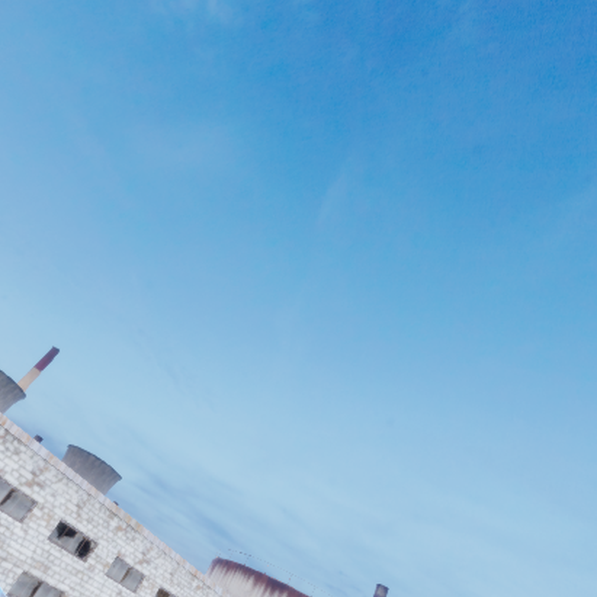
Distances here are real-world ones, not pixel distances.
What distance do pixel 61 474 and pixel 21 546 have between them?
133 inches

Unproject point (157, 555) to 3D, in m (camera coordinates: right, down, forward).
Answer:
(-8.43, 15.41, 25.50)

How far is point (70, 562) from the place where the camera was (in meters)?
20.8

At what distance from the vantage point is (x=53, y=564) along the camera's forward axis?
2008 centimetres

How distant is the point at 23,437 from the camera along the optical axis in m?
19.0

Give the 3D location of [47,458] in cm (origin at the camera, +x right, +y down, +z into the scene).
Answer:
(-1146, 739, 1981)

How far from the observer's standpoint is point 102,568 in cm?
2232

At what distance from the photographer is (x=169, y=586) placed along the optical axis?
2624 cm

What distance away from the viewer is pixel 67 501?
20824mm

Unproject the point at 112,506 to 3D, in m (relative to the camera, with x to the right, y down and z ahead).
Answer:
(-9.79, 11.02, 22.69)

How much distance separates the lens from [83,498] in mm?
21548

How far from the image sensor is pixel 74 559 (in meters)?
21.0

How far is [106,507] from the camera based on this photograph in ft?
73.9
